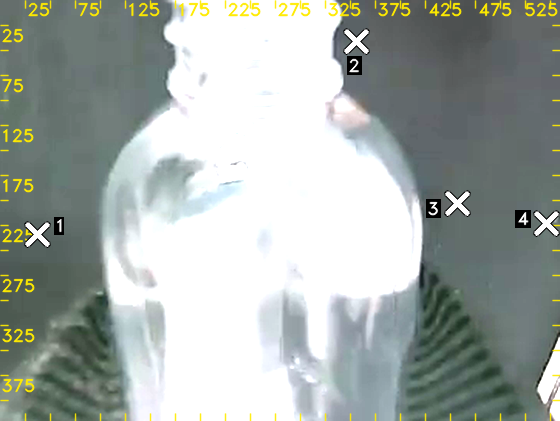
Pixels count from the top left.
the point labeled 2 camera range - 8.0 in
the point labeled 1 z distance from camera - 8.3 in
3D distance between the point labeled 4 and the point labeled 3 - 1.4 in
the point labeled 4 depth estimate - 9.4 in
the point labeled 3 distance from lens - 9.0 in
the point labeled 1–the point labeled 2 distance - 4.3 in
